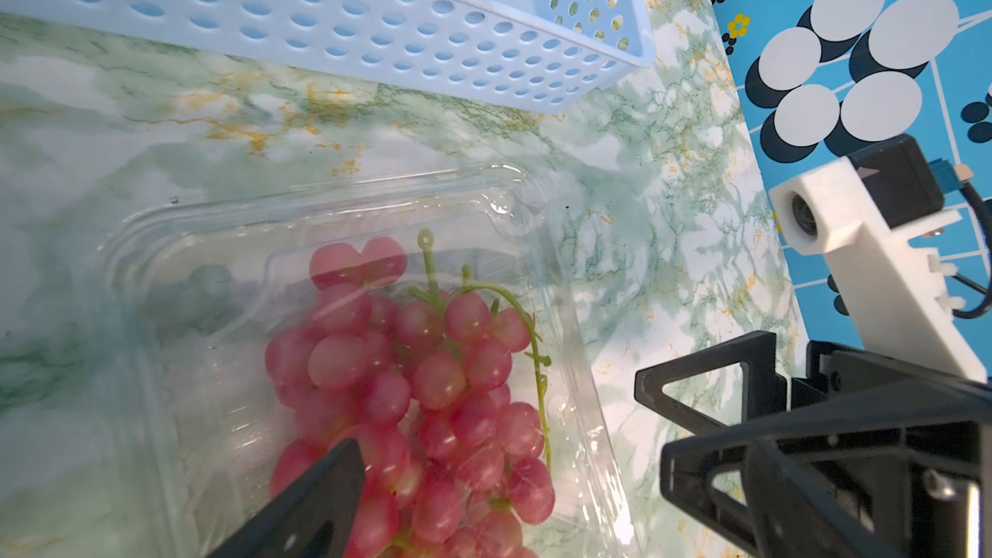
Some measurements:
horizontal and vertical TCP correction for the perforated basket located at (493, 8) (centimetres; count right and up as positive): [-2.1, 9.5]
lens-to-perforated basket distance (centimetres): 16.1
